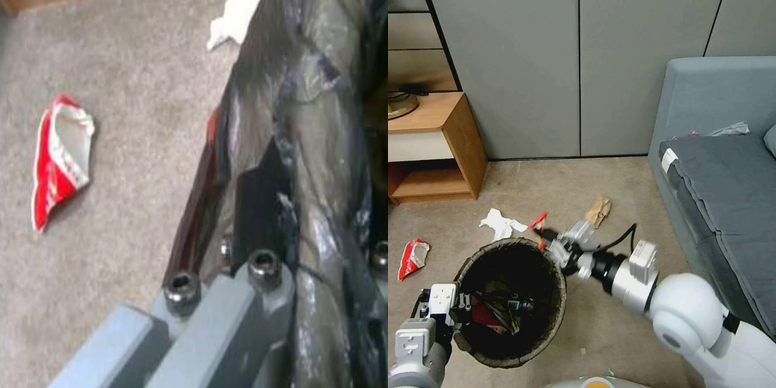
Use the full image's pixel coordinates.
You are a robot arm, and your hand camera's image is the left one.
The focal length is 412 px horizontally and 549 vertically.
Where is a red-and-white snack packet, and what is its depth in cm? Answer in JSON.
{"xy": [58, 155], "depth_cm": 58.4}
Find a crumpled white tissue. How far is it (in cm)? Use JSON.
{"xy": [232, 15], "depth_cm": 68.6}
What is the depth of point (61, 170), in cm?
58.4
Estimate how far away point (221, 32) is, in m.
0.681
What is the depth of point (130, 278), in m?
0.548
